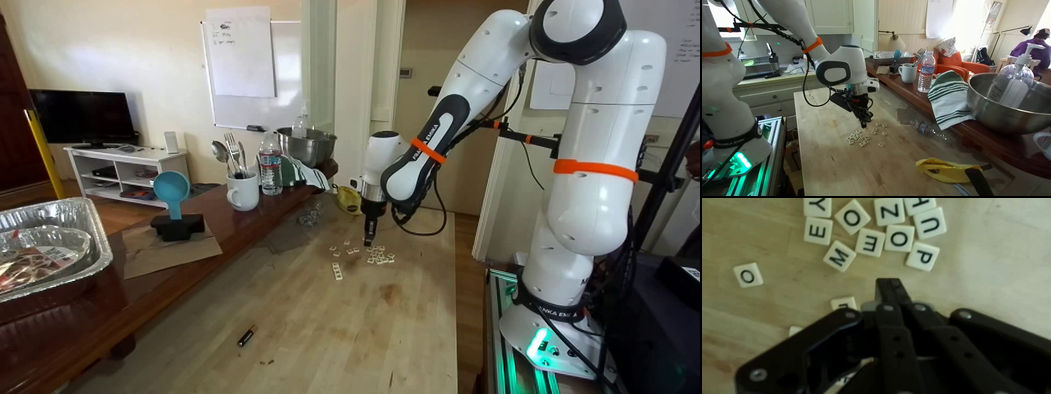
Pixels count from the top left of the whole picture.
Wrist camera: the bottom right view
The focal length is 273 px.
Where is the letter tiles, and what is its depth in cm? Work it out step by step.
Location: (887, 210)
Edge pixels: (875, 212), (903, 208)
Size in pixels = sqrt((903 - 875)^2 + (212 - 208)^2) = 28 px
Real size: about 1.9 cm
Distance from the camera = focal length * real size / size in pixels = 273 * 1.9 / 28 = 18.5 cm
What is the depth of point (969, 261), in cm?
19.5
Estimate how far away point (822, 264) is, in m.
0.208
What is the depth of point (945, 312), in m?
0.215
